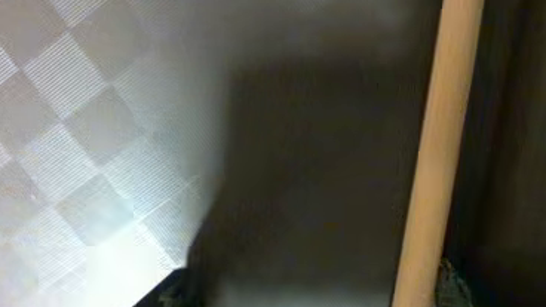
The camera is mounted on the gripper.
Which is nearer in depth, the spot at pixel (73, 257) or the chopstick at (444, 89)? The chopstick at (444, 89)
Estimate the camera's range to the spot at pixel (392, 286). 10cm
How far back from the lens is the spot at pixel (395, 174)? 9cm
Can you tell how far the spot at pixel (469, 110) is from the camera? 9cm
